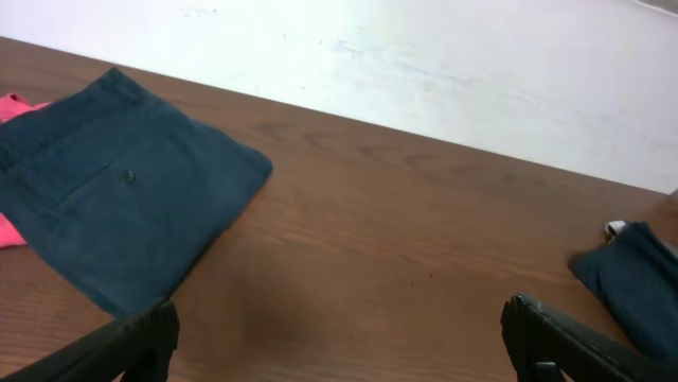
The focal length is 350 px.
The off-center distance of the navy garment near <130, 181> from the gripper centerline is twenty-three centimetres to the left.
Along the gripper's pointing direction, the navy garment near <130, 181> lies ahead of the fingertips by twenty-seven centimetres.
